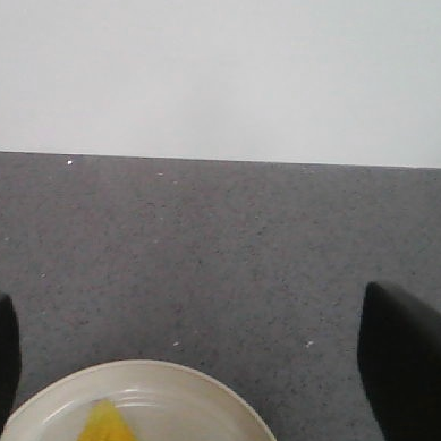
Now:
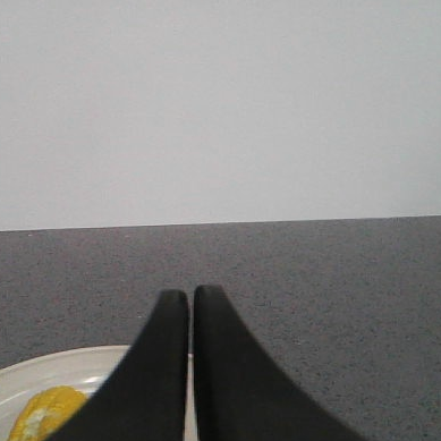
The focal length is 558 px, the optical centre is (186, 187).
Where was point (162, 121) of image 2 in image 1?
[203, 62]
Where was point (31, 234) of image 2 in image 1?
[69, 160]
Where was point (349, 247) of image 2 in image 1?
[371, 212]
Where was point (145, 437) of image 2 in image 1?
on the gripper
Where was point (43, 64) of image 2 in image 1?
out of view
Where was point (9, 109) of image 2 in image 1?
[47, 39]
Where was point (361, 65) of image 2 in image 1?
[423, 20]
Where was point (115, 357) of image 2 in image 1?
[149, 371]
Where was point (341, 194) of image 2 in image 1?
[375, 143]
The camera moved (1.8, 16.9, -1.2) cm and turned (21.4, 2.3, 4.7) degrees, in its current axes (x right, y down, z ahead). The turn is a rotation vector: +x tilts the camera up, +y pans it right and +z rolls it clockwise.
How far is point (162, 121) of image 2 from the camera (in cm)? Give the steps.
Match in image 1: (203, 62)
Lens distortion: small
Without the rotation = (203, 62) rotated by (-21.4, -2.3, -4.7) degrees = (179, 273)
Parallax in y = 273 − 121 = 152 px
Pixels from centre = 273 − 187 = 86 px
Depth = (focal length × move down − pixels from centre × move ahead) / parallax = (558 × 16.9 − 86 × (-1.2)) / 152 = (9430.2 − (-103.2)) / 152 = 9533.4 / 152 = 62.7 cm
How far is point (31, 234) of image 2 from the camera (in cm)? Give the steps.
Match in image 1: (69, 160)
Lens distortion: small
Without the rotation = (69, 160) rotated by (-21.4, -2.3, -4.7) degrees = (45, 387)
Parallax in y = 387 − 234 = 153 px
Pixels from centre = 387 − 187 = 200 px
Depth = (focal length × move down − pixels from centre × move ahead) / parallax = (558 × 16.9 − 200 × (-1.2)) / 153 = (9430.2 − (-240)) / 153 = 9670.2 / 153 = 63.2 cm
